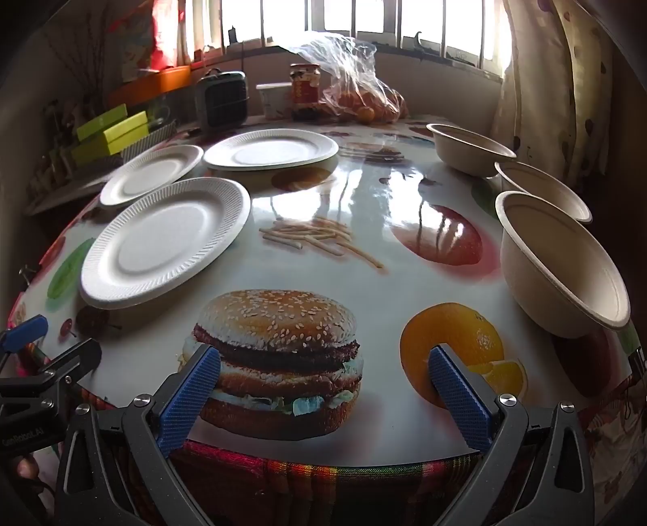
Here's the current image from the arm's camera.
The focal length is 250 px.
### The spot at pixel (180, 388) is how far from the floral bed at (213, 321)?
This photo doesn't show any floral bed.

### Based on this photo, what's the distance between the spot at pixel (180, 200) and the spot at pixel (274, 144)?
About 17.0 cm.

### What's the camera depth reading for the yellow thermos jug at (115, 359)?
This image doesn't seem to have a yellow thermos jug in it.

### Does this frame include the table? Return a boolean.
True

